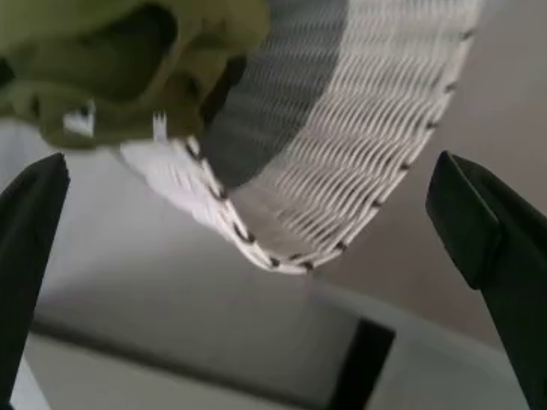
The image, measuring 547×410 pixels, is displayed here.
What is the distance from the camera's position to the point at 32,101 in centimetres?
25.5

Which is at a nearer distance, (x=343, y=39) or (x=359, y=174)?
(x=359, y=174)

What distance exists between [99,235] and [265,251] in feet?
1.503

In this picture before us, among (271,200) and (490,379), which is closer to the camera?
(271,200)

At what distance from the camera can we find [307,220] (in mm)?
428

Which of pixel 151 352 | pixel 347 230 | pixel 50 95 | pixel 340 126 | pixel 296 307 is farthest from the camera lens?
pixel 296 307

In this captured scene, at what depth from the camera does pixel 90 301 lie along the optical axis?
0.740 m

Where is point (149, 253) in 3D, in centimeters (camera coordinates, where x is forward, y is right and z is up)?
(79.4, -20.6, -8.0)

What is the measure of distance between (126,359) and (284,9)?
0.595m

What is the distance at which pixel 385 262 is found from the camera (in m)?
0.959

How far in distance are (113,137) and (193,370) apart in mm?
711

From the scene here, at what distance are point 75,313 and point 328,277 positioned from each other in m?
0.501

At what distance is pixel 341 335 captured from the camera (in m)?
1.155

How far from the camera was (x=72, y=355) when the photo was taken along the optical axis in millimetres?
641

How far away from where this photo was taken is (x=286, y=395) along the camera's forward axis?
41.74 inches

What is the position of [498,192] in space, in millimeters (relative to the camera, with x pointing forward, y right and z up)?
(186, 80, 5)

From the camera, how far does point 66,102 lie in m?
0.248

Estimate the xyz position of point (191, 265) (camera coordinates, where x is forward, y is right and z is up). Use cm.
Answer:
(85.4, -14.6, -10.5)

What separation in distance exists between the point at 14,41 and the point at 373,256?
0.831 metres

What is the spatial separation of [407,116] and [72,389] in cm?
50.3

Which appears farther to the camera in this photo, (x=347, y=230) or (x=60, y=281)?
(x=60, y=281)

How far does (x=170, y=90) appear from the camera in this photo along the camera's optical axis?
0.252 metres

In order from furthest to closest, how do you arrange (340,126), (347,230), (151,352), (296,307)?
(296,307) > (151,352) > (340,126) > (347,230)
